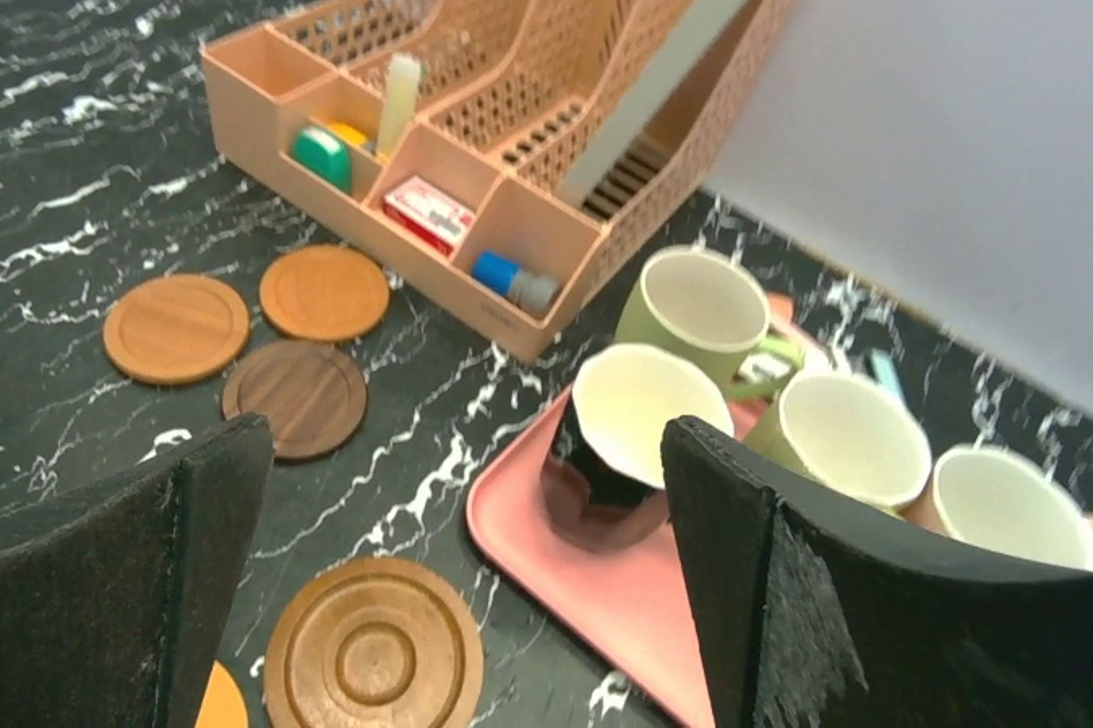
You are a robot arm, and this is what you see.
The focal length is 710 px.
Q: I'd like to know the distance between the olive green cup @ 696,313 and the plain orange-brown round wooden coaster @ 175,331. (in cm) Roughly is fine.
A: 34 cm
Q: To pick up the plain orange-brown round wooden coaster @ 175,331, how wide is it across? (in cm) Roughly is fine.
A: 9 cm
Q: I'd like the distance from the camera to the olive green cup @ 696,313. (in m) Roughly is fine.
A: 0.45 m
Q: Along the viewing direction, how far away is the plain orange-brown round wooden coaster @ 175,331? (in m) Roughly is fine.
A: 0.46 m
